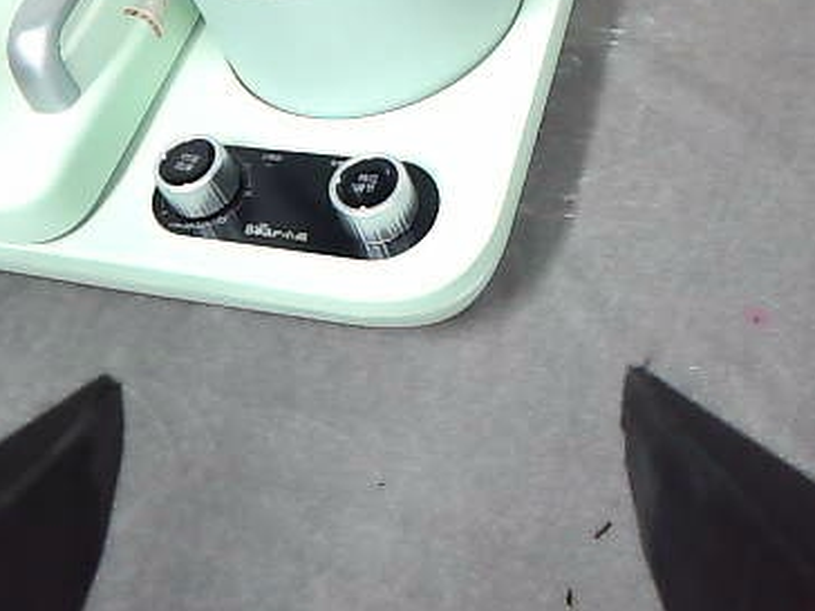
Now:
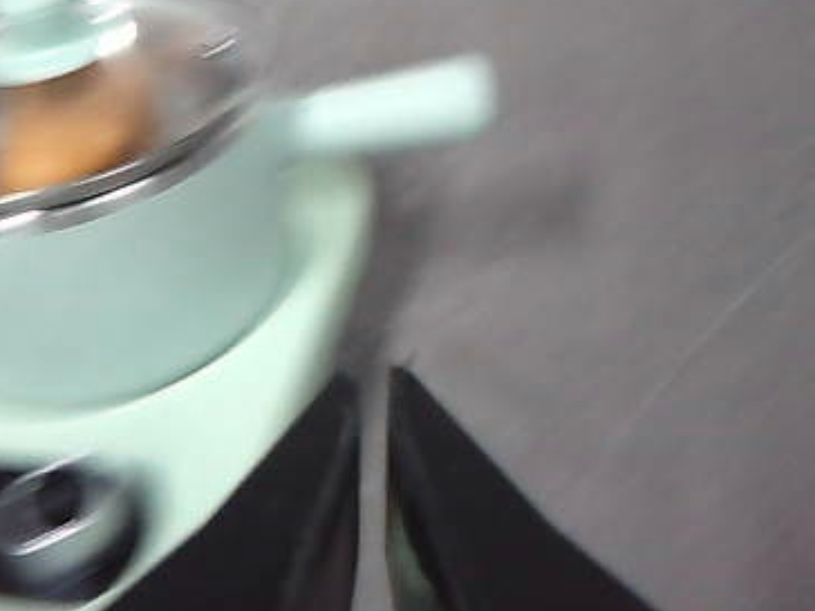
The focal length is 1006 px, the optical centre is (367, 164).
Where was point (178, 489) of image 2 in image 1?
[450, 176]
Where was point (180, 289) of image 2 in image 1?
[434, 22]
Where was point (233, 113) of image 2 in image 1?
out of view
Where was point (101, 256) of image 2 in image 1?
[374, 0]
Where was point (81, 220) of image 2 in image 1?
out of view
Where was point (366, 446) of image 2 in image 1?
[585, 142]
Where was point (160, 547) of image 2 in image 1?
[435, 222]
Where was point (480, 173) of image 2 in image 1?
out of view
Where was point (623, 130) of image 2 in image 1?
out of view
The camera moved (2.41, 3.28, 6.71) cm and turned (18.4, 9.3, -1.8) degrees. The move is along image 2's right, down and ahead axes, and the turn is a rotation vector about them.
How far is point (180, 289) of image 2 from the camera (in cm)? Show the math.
Match in image 1: (434, 22)
Lens distortion: small
With the camera's turn undone = (434, 22) rotated by (-18.4, -9.3, 1.8) degrees = (268, 348)
Shift in x = 268 - 180 = 88 px
Pixels from centre = 268 - 367 = -99 px
Depth = (focal length * move right - pixels from centre * move ahead) / shift = (1006 * 2.41 - (-99) * 6.71) / 88 = (2424.46 - (-664.29)) / 88 = 3088.75 / 88 = 35.1 cm
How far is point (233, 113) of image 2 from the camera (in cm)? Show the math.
Match in image 1: out of view, so can't triangulate
Depth by eye ~ 34.9 cm
